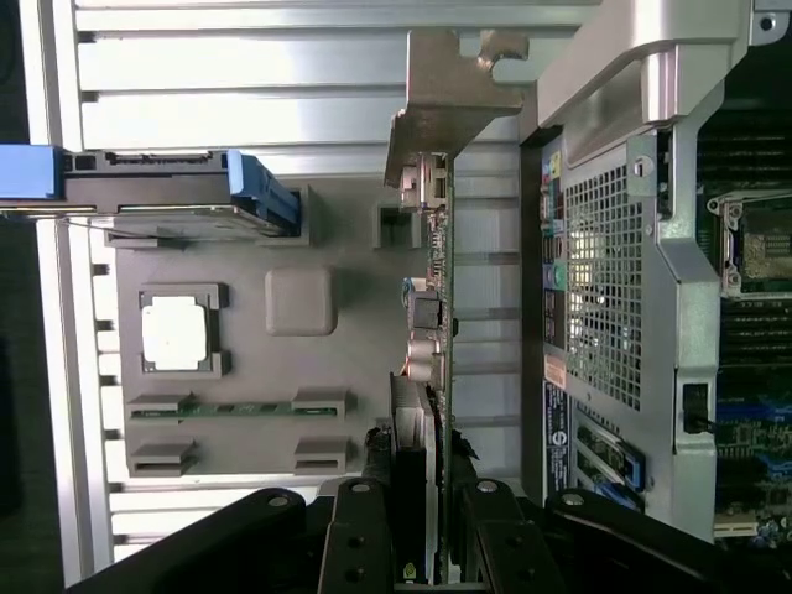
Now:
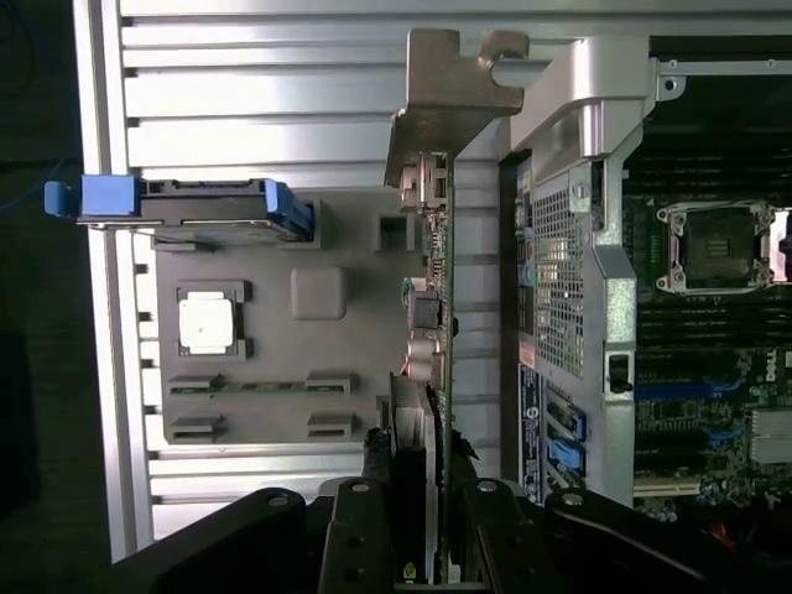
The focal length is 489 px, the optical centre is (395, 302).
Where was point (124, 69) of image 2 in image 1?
[78, 33]
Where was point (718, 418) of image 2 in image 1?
[777, 445]
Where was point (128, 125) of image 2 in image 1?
[82, 100]
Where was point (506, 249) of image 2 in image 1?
[530, 246]
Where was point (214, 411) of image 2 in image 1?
[185, 436]
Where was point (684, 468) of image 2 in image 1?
[738, 503]
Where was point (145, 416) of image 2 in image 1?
[105, 442]
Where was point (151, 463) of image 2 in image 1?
[112, 496]
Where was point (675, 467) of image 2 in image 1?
[727, 502]
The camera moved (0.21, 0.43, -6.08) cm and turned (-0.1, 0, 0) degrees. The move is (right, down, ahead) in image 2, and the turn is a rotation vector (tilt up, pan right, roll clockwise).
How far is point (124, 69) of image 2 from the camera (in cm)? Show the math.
Same point in image 1: (78, 33)
Lens distortion: small
Without the rotation = (78, 33) rotated by (0.1, 0, 0) degrees = (78, 32)
Disparity in x = 78 - 124 = -46 px
Pixels from centre = 78 - 395 = -317 px
Depth = (focal length * move right - pixels from centre * move ahead) / disparity = (489 * 0.21 - (-317) * (-6.08)) / (-46) = (102.69 - 1927.36) / (-46) = -1824.67 / (-46) = 39.7 cm
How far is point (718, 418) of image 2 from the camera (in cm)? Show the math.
Same point in image 1: (777, 445)
Lens distortion: small
Without the rotation = (777, 445) rotated by (0.1, 0, 0) degrees = (777, 444)
Disparity in x = 777 - 718 = 59 px
Pixels from centre = 777 - 395 = 382 px
Depth = (focal length * move right - pixels from centre * move ahead) / disparity = (489 * 0.21 - 382 * (-6.08)) / 59 = (102.69 - (-2322.56)) / 59 = 2425.25 / 59 = 41.1 cm
